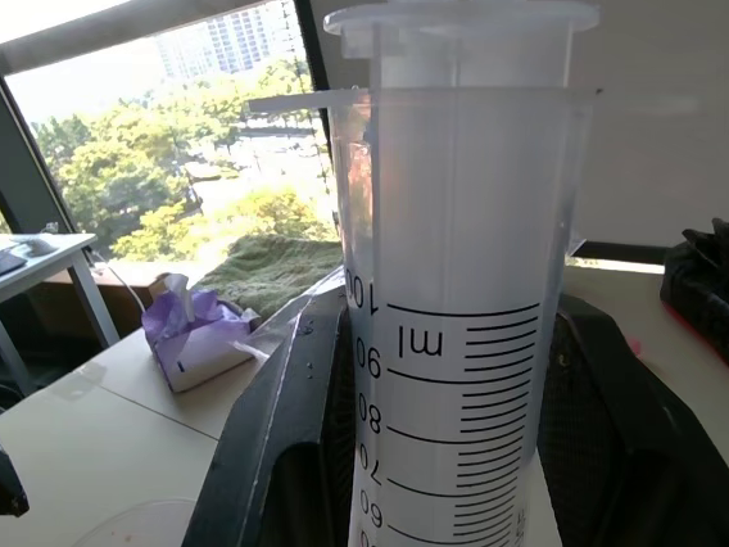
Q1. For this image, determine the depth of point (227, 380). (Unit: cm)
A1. 54.1 cm

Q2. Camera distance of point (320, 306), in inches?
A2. 3.3 in

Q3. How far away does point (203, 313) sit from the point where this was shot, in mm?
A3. 554 mm

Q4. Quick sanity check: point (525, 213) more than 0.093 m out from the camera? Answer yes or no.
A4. No

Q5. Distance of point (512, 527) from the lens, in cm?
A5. 9.0 cm

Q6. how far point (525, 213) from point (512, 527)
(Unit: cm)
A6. 5.9 cm

